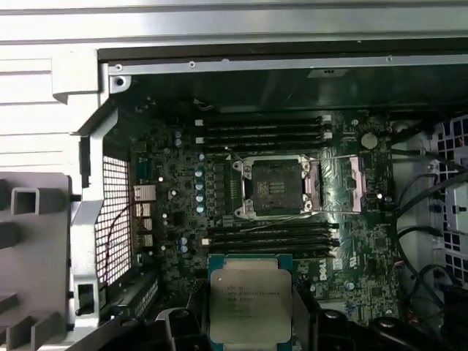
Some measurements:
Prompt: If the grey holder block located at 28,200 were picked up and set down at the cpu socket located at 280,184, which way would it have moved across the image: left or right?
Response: right

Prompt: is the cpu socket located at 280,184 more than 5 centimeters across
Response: yes

